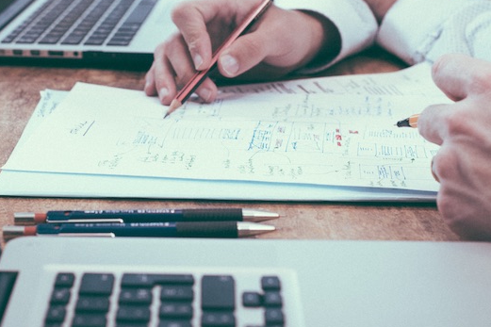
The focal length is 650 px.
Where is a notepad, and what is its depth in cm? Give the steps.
Pixel: (232, 144)
Opposite edges: (13, 152), (432, 144)
Apparent size = √((432 − 13)² + (152 − 144)²) = 419 px
Actual size ≈ 25.8 cm
Distance from the camera = focal length × actual size / apparent size = 650 × 25.8 / 419 = 40.0 cm
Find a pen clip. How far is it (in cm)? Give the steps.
Pixel: (83, 220)
Opposite edges: (46, 221), (123, 220)
Apparent size = √((123 − 46)² + (221 − 220)²) = 77 px
Actual size ≈ 4.1 cm
Distance from the camera = focal length × actual size / apparent size = 650 × 4.1 / 77 = 34.6 cm
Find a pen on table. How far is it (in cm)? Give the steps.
Pixel: (144, 229)
Opposite edges: (3, 231), (274, 229)
Apparent size = √((274 − 3)² + (231 − 229)²) = 271 px
Actual size ≈ 13.8 cm
Distance from the camera = focal length × actual size / apparent size = 650 × 13.8 / 271 = 33.1 cm
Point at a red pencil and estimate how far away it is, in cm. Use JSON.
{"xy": [232, 39], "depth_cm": 45.6}
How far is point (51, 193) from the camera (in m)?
0.369
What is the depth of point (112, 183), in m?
0.371
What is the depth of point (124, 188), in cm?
36.7
